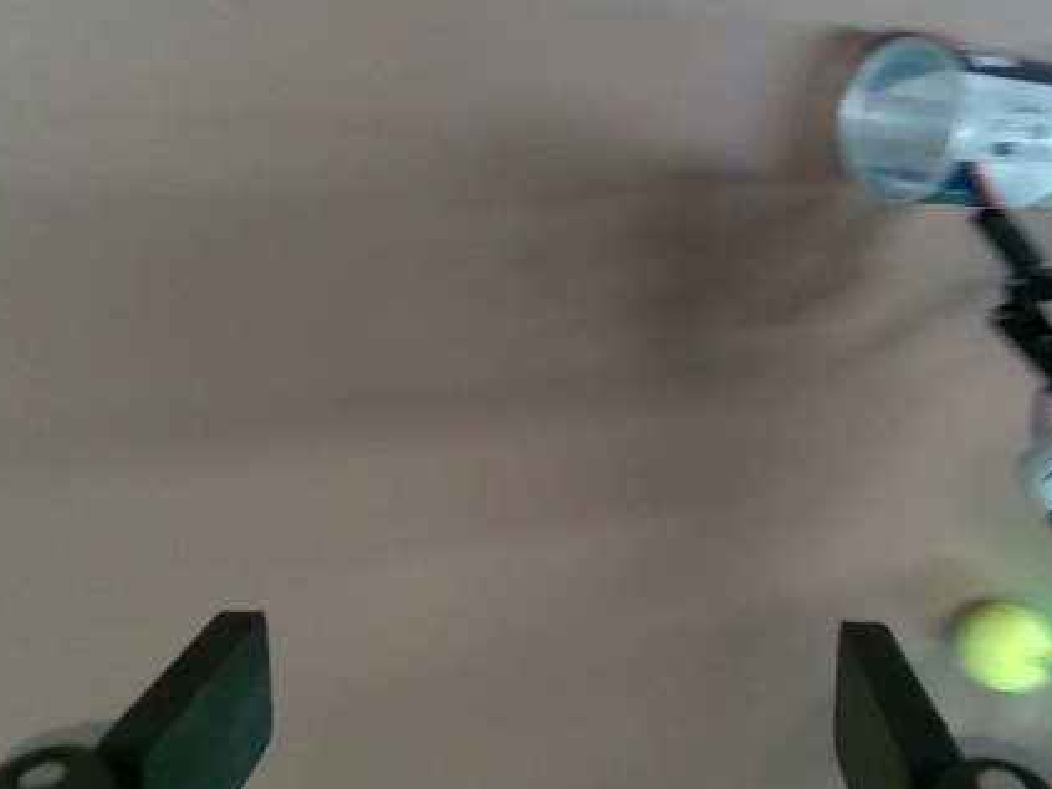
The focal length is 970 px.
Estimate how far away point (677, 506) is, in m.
0.559
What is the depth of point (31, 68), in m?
0.319
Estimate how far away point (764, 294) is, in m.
0.510
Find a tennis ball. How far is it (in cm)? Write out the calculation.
Pixel: (1008, 645)
Edge pixels: (1008, 603), (1008, 690)
Size in pixels = 690 − 603 = 87 px
True size ≈ 6.4 cm
Depth = focal length × true size / size in pixels = 970 × 6.4 / 87 = 71.4 cm
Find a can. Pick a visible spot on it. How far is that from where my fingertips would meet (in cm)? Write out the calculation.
Where the fingertips would meet: pixel (554, 674), depth ≈ 16.4 cm
Can: pixel (946, 123), depth ≈ 42.8 cm
Ahead = object depth − fingertip depth = 42.8 − 16.4 = 26.4 cm
Right of the fingertips ≈ 15.8 cm
Down from the fingertips ≈ -14.5 cm
Total distance = √(ahead² + right² + down²) = √(26.4² + 15.8² + (-14.5)²) = 34.0 cm
